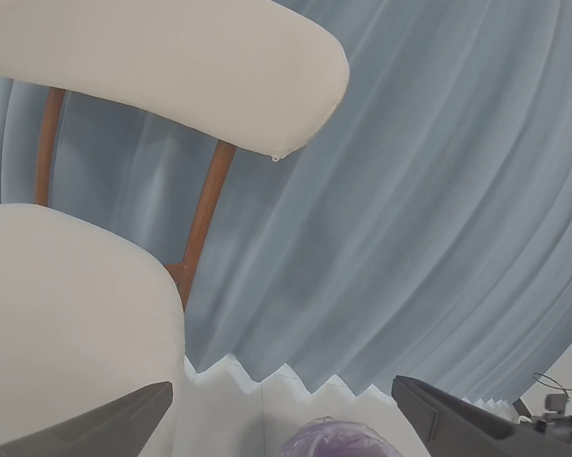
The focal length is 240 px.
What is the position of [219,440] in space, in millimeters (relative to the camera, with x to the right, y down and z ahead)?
(-163, 518, 427)

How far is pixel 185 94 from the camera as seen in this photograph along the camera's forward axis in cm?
24.5

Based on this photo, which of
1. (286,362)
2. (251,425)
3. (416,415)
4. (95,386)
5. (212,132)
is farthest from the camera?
(286,362)

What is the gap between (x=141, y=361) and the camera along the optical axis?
0.16m

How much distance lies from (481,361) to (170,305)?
4.312 ft

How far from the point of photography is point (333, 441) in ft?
1.12

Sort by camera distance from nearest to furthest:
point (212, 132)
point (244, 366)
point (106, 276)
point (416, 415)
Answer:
point (416, 415)
point (106, 276)
point (212, 132)
point (244, 366)

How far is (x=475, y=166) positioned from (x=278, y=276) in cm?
54.3

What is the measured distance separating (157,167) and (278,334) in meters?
0.47

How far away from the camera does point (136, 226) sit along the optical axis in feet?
1.39

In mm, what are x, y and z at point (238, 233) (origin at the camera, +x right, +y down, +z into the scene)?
(-94, 10, 468)

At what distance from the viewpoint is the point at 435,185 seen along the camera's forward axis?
0.52 metres

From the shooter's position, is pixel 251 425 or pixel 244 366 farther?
pixel 244 366

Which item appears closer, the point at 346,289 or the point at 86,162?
the point at 86,162

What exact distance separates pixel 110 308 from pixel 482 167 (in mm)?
708

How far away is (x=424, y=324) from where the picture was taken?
639 millimetres

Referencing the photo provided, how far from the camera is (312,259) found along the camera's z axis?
0.52m

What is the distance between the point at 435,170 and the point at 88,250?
2.237 feet

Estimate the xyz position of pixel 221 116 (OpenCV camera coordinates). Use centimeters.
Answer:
(-6.8, -12.3, 24.5)

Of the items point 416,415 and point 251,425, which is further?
point 251,425

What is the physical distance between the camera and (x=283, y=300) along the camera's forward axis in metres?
0.57

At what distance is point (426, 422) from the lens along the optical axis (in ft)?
0.19

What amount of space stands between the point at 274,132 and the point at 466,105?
0.54 m
